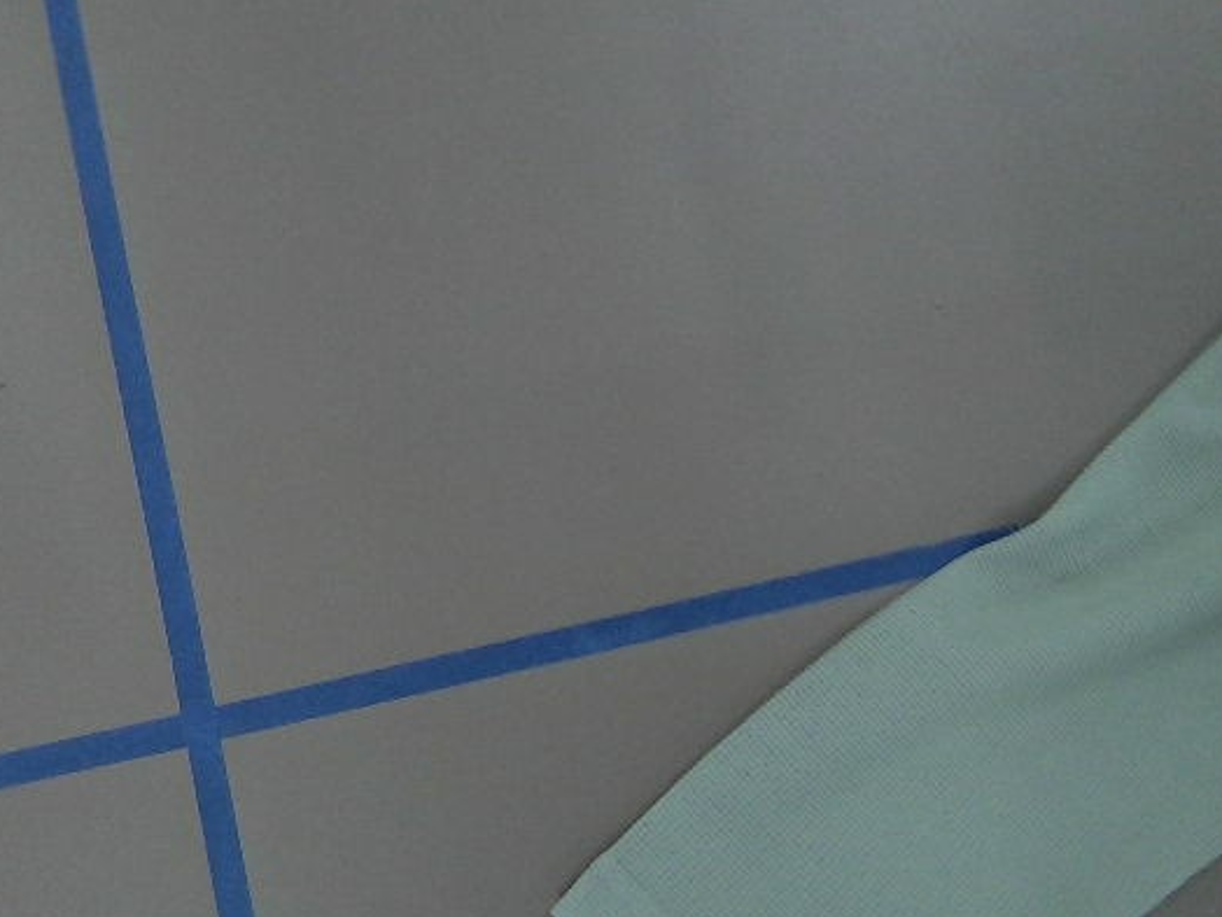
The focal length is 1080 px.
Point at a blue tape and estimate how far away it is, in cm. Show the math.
Position in the image: (318, 701)
Opposite edges: (223, 722), (966, 552)
Apparent size = √((966 - 223)² + (722 - 552)²) = 762 px
Actual size ≈ 23.8 cm
Distance from the camera = focal length · actual size / apparent size = 1080 · 23.8 / 762 = 33.7 cm
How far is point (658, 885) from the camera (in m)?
0.326
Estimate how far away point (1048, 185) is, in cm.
36.6
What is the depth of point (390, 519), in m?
0.336
